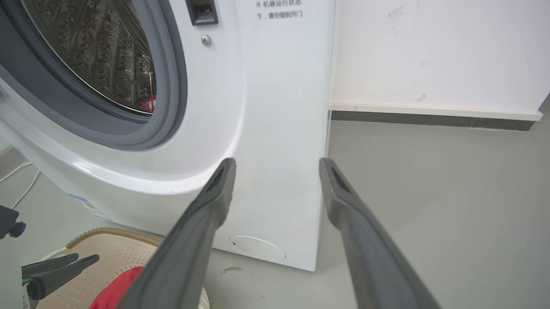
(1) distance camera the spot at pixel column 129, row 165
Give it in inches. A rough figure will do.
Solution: 14
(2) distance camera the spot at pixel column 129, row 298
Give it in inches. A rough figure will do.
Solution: 2
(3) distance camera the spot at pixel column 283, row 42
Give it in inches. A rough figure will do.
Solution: 6
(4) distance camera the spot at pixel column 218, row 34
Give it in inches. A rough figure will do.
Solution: 7
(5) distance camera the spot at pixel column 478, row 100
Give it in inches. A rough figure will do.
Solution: 26
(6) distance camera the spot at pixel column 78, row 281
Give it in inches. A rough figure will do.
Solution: 16
